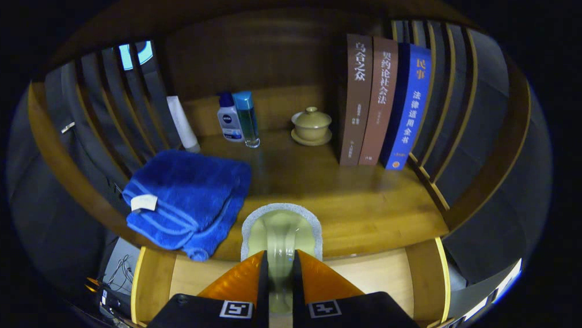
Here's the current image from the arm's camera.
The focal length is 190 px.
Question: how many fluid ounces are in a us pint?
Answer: 16 fluid ounces

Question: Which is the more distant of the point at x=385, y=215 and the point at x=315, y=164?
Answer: The point at x=315, y=164.

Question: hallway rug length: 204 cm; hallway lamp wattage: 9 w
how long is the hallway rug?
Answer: the hallway rug is 204 cm long.

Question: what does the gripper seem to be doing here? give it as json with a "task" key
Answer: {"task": "picking up or placing a pale green item"}

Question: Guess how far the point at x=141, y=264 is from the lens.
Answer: Around 7.5 inches.

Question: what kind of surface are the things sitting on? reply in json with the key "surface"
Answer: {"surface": "wooden shelf"}

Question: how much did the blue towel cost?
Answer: i can't tell what the towel cost from a photo.

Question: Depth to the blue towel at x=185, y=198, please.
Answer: Around 8.7 inches.

